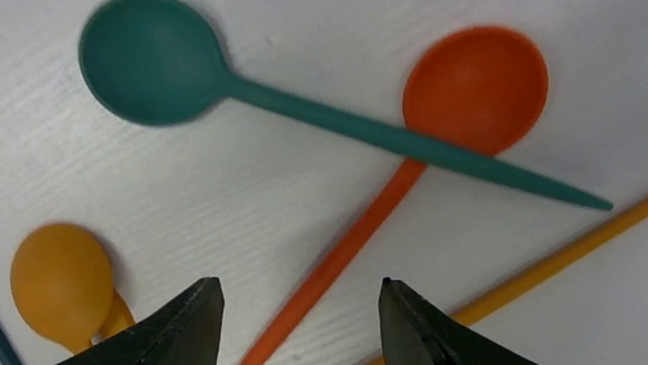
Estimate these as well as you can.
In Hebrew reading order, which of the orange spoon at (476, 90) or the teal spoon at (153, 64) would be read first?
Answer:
the orange spoon
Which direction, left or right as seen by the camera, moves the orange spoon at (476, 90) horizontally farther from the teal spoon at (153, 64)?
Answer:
right
